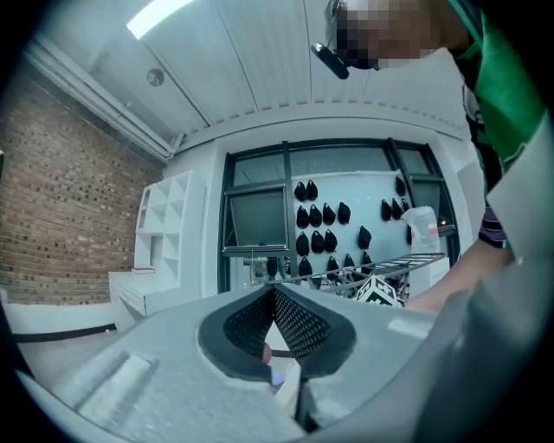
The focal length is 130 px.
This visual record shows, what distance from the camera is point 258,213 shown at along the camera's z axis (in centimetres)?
183.2

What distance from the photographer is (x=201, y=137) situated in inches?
68.35

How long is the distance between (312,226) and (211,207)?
4.127 ft

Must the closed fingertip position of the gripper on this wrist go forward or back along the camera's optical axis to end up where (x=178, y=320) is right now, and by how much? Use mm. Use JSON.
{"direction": "back", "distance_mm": 57}

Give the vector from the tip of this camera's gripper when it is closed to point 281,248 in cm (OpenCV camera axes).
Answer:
(8.8, 29.5, 136.3)

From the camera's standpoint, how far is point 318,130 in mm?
1574

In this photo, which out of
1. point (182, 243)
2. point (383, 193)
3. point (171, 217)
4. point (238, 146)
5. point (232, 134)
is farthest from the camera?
point (238, 146)

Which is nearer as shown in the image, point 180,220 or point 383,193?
point 180,220

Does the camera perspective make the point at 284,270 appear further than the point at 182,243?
Yes

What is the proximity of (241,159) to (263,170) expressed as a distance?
19.33 inches

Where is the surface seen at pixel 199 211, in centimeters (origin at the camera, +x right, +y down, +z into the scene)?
(-81.9, -7.6, 134.3)

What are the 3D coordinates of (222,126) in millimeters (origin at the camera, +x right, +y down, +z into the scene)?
(-763, -1393, 1676)

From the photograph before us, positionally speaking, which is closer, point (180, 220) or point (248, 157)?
point (180, 220)

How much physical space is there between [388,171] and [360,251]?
4.067 feet

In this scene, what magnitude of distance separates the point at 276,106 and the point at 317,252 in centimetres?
200.4

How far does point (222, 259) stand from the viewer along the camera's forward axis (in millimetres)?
1604

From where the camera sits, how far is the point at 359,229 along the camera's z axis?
4.647 feet

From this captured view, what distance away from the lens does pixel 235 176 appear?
2.06m

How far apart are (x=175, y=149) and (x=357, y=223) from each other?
284.1 cm

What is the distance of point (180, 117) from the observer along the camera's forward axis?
1417 mm

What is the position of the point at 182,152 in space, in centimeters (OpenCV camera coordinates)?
(-162.2, -117.4, 191.3)

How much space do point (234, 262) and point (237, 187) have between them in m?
1.07

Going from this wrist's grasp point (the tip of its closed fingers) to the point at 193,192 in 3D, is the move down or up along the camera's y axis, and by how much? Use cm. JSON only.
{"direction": "up", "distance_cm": 33.1}

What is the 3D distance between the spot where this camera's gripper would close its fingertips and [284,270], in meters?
1.55

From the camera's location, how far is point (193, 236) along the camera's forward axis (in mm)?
1219

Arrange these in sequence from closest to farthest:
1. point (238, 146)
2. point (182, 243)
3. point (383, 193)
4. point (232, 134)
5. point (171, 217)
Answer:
point (182, 243), point (171, 217), point (383, 193), point (232, 134), point (238, 146)

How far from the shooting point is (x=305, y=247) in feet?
4.68
